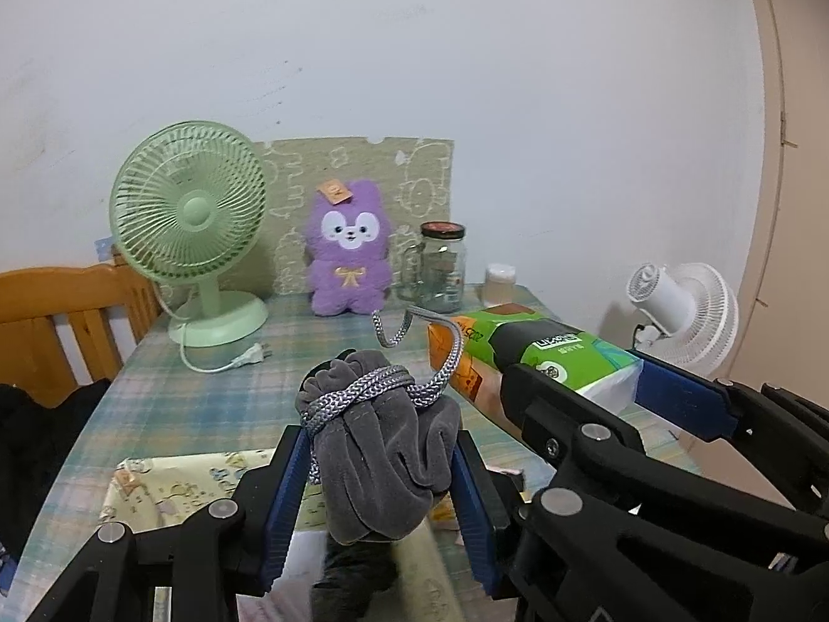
### How long is the purple plush located at (347,236) physically? No need to be exact. Use a full sentence.
The estimated length of the purple plush located at (347,236) is 181 millimeters.

### will need to grip the purple plush located at (347,236), how wide is it
No need to be exact. Use a full sentence.
Edge to edge, the purple plush located at (347,236) spans 128 millimeters.

### Which is closer to the camera if you compare the purple plush located at (347,236) and the green fan located at (187,208)? Use a full sentence.
Of the two, the purple plush located at (347,236) and the green fan located at (187,208), the one nearest the camera is the green fan.

### So how far is the green fan located at (187,208) from the purple plush located at (347,236)? No need to be exact. Use a full sentence.
Measured point to point, the green fan located at (187,208) and the purple plush located at (347,236) are 258 millimeters apart.

